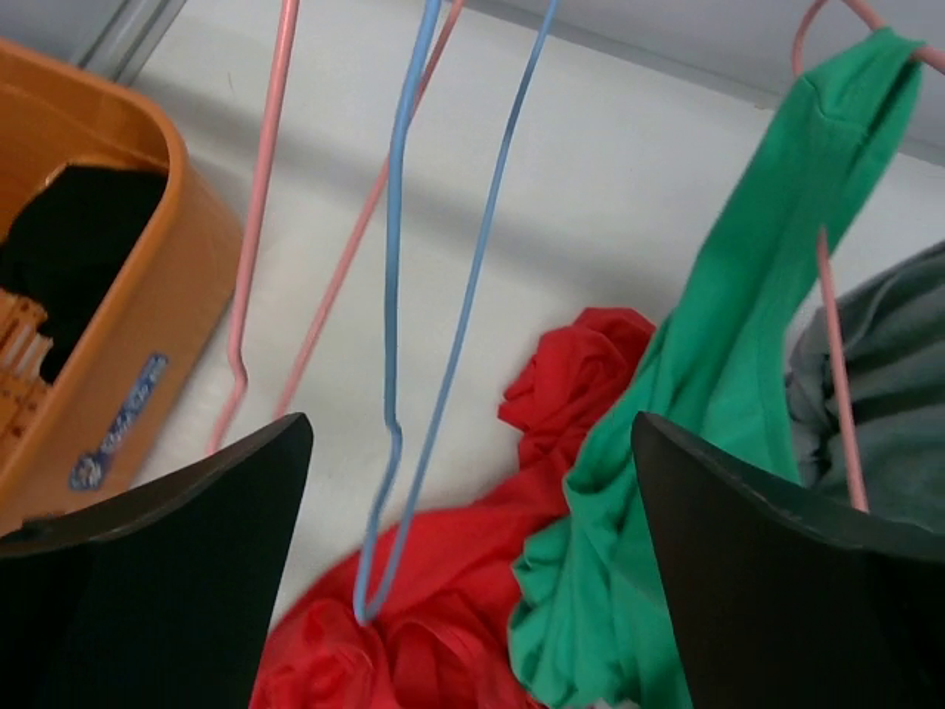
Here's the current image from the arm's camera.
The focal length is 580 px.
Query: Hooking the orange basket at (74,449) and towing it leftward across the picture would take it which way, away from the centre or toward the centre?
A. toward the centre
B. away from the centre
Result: B. away from the centre
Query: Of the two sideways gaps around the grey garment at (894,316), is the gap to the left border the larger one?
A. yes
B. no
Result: A. yes
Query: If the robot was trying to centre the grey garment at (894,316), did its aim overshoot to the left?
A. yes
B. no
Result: A. yes
